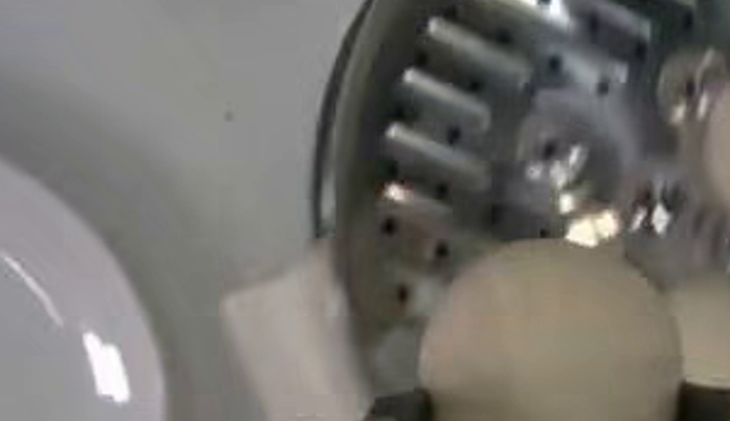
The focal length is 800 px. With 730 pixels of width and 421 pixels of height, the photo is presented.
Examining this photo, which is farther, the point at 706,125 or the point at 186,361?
the point at 186,361

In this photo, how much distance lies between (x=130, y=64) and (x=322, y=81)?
0.332ft

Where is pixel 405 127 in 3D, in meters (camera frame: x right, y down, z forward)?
(0.018, -0.034, 0.340)

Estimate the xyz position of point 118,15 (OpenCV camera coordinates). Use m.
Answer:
(-0.128, -0.104, 0.469)

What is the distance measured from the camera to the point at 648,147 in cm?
35.2

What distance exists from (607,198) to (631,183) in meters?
0.014

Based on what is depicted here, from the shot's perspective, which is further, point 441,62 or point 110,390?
point 110,390

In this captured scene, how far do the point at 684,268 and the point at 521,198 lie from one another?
84 millimetres

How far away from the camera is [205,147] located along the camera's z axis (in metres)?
0.477

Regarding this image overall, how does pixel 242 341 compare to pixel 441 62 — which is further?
pixel 441 62

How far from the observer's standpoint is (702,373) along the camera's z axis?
313 millimetres

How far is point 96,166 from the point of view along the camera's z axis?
18.59 inches

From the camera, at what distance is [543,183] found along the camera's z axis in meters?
0.348

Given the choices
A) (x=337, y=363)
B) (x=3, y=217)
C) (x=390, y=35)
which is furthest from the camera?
(x=3, y=217)

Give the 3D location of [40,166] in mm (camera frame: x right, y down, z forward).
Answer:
(-168, -23, 470)

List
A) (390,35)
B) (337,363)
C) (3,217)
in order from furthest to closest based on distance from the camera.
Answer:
1. (3,217)
2. (390,35)
3. (337,363)

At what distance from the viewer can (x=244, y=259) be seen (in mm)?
483

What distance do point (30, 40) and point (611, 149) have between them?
310mm

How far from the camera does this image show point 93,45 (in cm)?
46.8

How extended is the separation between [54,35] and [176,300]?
15.4 centimetres

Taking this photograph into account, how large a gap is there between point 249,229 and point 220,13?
121mm

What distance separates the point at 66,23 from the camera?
46.6cm

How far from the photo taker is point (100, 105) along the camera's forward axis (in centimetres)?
47.1
